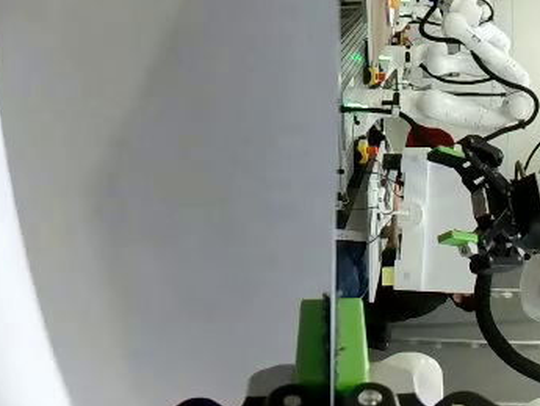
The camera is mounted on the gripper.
Question: Camera distance of the surface at (x=456, y=96)? A rough figure will do.
Answer: 7ft

Question: Which one's further back, the surface at (x=459, y=331) or the surface at (x=365, y=101)?
Answer: the surface at (x=459, y=331)

Question: How far does the surface at (x=434, y=83) lie from the point of view of this shot? A rough figure will do.
Answer: 8ft

Question: From the camera's viewpoint, is the surface at (x=354, y=127) closer in than the surface at (x=365, y=259)?
Answer: yes

Question: How far from the camera would you say the surface at (x=423, y=199) is? A rough figure will do.
Answer: 8ft

Question: I want to know how far the surface at (x=459, y=331) is from the surface at (x=365, y=259). A rough figure will do.
Answer: 7ft

